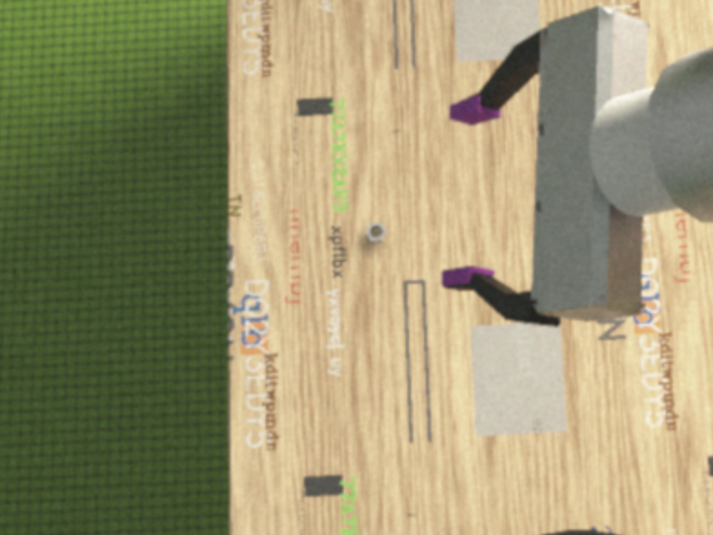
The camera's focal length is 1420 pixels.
Let me know how far beyond the point at (330, 2) the point at (11, 381) sits along the viewing direction. I need it in millimeters. Leave out the unit.
943
i need the depth for the point at (690, 40)
I need it in millimeters. Leave out the unit.
988
how far apart the point at (11, 366) and the point at (690, 40)
I need it in millimeters. Leave out the unit.
1246
How far would I have to move to get from the point at (122, 474) to the point at (11, 381) in a straight line? I need it in millimeters. Leave out the unit.
204
What's the camera's distance to the point at (710, 24)? I need it in millimeters. Leave out the unit.
989
